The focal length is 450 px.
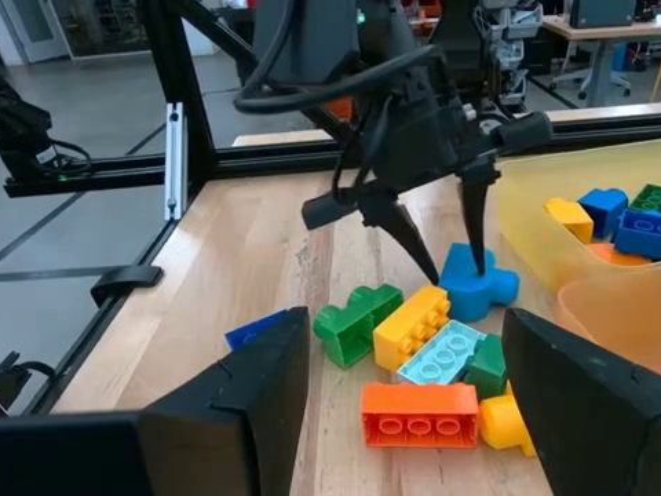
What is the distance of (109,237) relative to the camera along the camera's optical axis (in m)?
2.39

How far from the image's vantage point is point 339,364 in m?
0.31

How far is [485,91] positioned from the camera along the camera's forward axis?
0.56 metres

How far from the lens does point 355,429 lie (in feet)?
0.87

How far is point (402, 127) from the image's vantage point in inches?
10.31

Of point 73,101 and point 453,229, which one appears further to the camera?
point 73,101

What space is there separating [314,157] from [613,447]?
1.874 feet

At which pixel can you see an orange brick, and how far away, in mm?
[420,412], 233 mm

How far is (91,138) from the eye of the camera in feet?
10.73

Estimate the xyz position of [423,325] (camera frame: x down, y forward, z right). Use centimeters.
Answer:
(5.4, 30.5, 6.5)

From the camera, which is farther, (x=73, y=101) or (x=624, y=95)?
(x=73, y=101)

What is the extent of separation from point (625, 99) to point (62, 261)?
380.3 centimetres

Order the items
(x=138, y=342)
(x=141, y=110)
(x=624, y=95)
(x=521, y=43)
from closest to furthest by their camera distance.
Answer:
(x=138, y=342) → (x=521, y=43) → (x=624, y=95) → (x=141, y=110)

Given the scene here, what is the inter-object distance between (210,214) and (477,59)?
0.36m

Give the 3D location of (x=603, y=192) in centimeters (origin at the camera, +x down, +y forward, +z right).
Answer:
(-5.4, 41.1, 26.6)

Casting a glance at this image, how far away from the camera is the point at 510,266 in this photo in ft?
1.24

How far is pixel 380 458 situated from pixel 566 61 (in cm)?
411.3

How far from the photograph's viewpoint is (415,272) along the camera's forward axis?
0.39 metres
